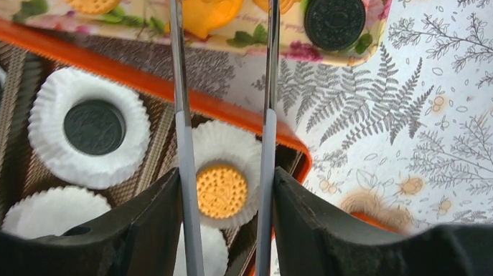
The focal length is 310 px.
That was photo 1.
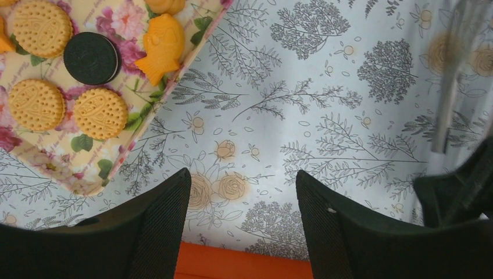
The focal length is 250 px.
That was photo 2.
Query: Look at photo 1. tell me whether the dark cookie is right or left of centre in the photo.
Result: Left
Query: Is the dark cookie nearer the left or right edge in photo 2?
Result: Left
